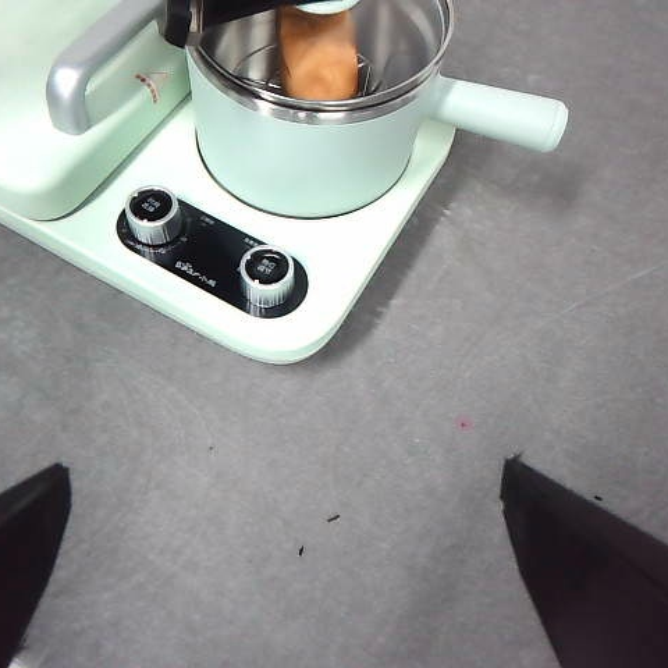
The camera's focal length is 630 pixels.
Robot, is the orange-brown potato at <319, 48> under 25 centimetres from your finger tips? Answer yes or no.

No

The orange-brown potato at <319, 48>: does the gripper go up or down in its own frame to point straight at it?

Up

